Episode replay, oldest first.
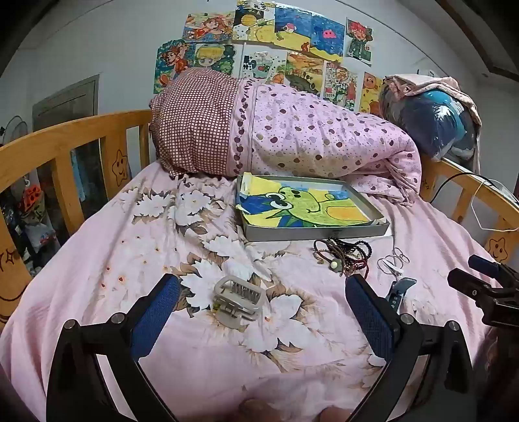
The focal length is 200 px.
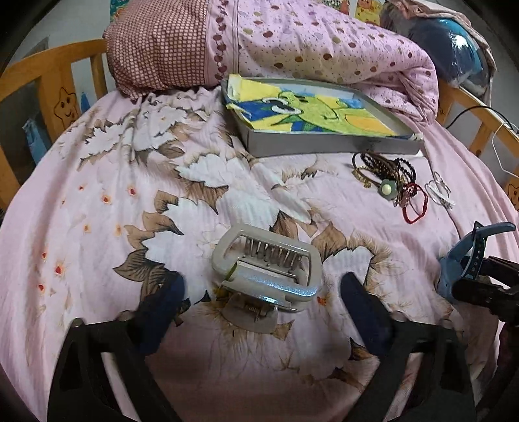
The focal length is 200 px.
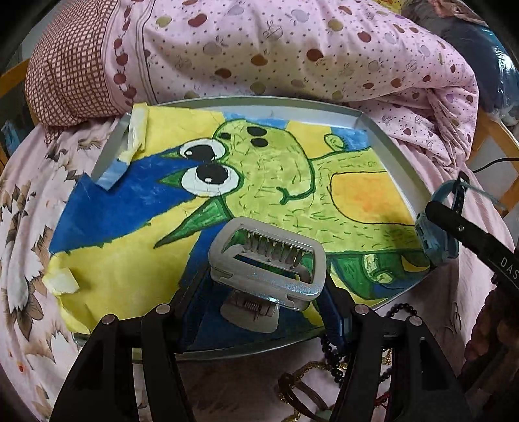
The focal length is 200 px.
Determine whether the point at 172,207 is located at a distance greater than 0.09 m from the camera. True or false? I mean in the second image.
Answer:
true
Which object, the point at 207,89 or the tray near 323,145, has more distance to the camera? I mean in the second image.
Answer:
point at 207,89
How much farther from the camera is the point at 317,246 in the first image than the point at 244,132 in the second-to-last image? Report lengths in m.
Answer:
0.166
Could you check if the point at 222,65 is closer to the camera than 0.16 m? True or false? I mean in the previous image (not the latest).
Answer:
false
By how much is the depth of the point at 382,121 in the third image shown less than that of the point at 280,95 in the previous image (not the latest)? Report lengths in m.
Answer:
0.068
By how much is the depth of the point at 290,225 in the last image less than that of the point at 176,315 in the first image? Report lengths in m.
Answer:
0.043
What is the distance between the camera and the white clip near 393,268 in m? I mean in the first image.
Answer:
0.317
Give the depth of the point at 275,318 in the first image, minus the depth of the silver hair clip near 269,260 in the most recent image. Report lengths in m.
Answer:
0.103
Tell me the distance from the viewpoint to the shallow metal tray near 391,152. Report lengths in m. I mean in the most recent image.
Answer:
0.227
